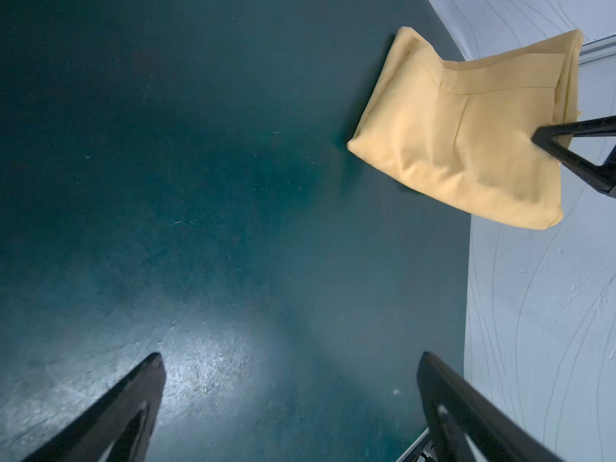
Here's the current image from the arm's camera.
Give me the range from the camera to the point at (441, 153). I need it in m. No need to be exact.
It's roughly 0.32 metres from the lens.

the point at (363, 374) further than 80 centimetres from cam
No.

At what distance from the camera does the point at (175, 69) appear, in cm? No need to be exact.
Roughly 17 centimetres.

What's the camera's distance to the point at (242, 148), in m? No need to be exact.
The camera is 0.21 metres from the point at (242, 148).

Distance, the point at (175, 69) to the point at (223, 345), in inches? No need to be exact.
That's roughly 8 inches.

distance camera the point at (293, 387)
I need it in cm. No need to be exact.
About 26 centimetres.

